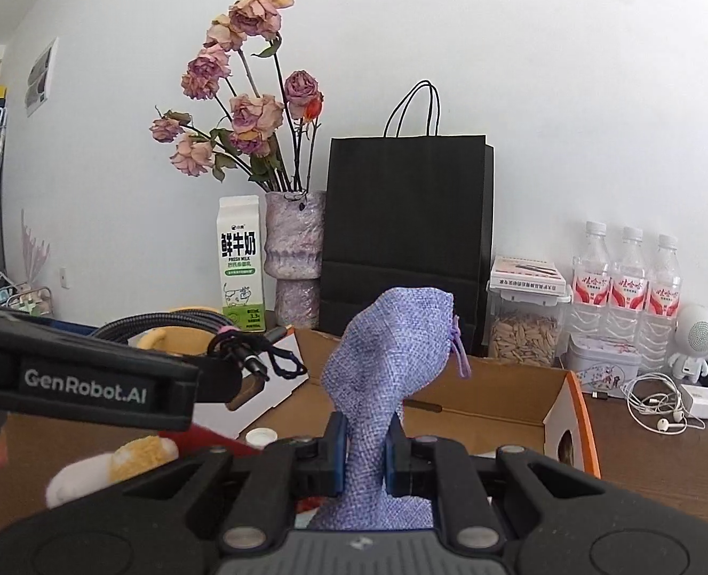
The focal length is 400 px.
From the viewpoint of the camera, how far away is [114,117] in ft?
3.35

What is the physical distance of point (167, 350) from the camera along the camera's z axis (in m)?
0.46

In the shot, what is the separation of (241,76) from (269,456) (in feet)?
2.90

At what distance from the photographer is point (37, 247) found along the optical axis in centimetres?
145.7

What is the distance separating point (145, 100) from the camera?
3.096 ft

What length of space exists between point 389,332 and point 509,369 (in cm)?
28.7

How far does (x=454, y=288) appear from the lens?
0.54m

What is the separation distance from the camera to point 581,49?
0.48 metres

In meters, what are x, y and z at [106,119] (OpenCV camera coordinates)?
(-0.815, -0.579, 1.047)

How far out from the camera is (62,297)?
54.32 inches

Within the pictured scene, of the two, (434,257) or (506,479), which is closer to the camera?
(506,479)

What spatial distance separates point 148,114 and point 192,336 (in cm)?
83.1

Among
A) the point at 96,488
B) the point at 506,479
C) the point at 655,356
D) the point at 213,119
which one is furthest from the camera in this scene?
the point at 213,119

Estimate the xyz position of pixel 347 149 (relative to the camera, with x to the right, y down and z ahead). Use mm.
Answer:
(-11, -215, 593)

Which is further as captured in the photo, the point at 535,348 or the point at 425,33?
the point at 425,33

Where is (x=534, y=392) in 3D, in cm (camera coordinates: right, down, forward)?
(18.8, 10.6, 37.3)

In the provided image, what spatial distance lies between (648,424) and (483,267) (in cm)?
30.8

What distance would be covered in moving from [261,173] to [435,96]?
0.32 meters

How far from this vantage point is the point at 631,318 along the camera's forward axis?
1.587ft

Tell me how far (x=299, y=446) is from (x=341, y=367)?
63 millimetres

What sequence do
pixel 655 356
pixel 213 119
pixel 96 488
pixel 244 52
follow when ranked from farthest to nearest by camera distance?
1. pixel 213 119
2. pixel 244 52
3. pixel 655 356
4. pixel 96 488

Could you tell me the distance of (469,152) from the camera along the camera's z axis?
0.49m

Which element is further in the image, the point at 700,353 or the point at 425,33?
the point at 425,33
